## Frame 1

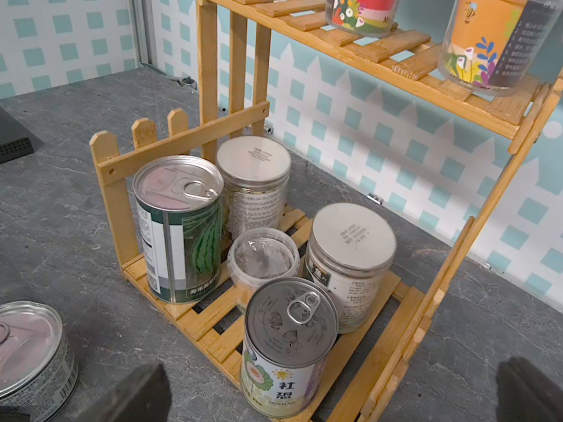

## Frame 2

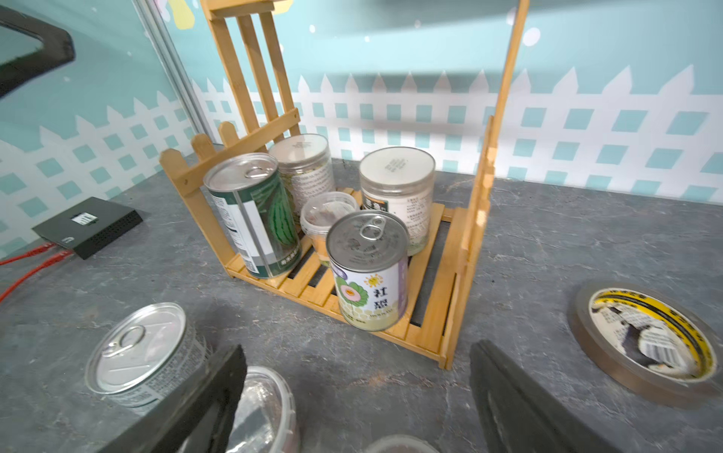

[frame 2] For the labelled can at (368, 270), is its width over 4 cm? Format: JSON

{"estimate": true}

